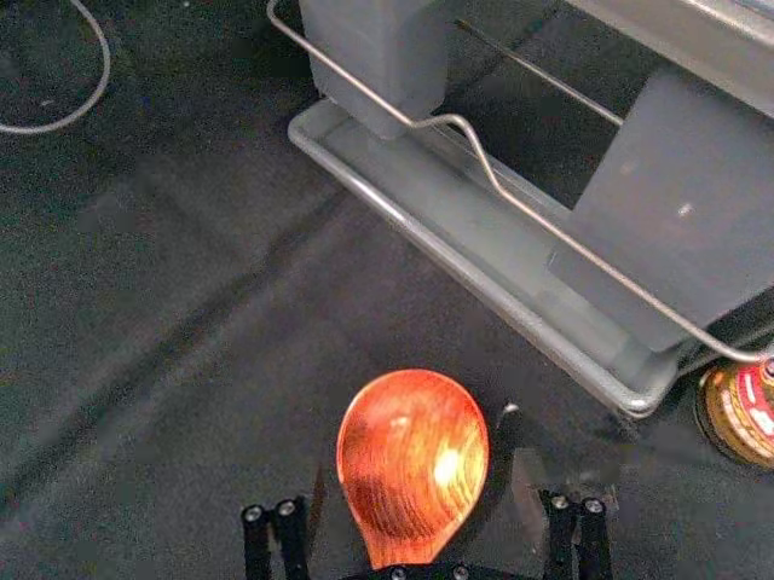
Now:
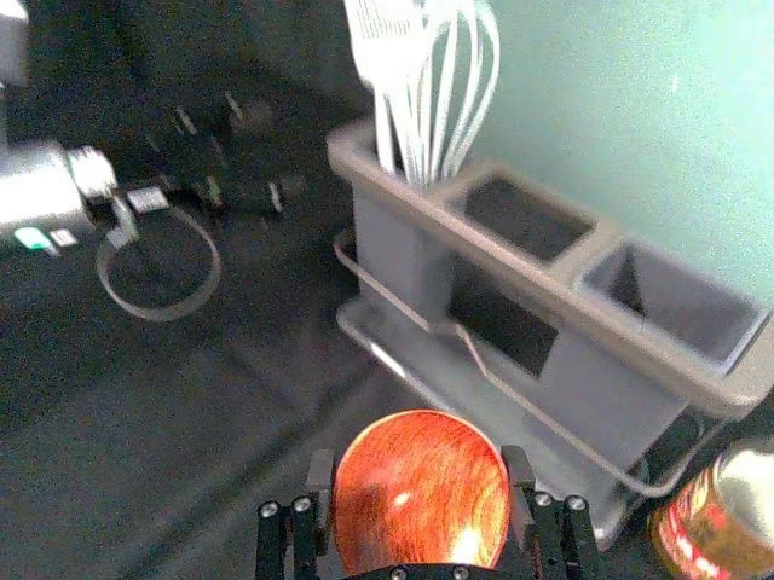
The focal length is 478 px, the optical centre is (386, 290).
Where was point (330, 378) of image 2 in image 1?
[284, 213]
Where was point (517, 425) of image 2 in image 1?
[535, 267]
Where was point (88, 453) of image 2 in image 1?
out of view
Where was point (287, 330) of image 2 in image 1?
[224, 151]
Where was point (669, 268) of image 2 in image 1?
out of view
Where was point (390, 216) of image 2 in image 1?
out of view
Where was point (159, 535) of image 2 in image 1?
[68, 417]
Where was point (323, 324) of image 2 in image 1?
[271, 140]
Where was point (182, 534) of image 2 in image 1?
[98, 415]
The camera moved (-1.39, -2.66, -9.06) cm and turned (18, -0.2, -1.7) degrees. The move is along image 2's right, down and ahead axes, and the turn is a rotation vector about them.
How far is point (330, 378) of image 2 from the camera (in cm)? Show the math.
Same point in image 1: (284, 213)
Lens distortion: small
Without the rotation = (284, 213) rotated by (-18, 0.2, 1.7) degrees = (286, 361)
Disparity in x = 286 - 330 = -44 px
Pixels from centre = 286 - 386 = -100 px
Depth = (focal length * move right - pixels from centre * move ahead) / disparity = (478 * (-1.39) - (-100) * (-9.06)) / (-44) = (-664.42 - 906) / (-44) = -1570.42 / (-44) = 35.7 cm
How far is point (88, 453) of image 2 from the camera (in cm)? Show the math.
Same point in image 1: out of view, so can't triangulate
Depth by eye ≈ 31.6 cm
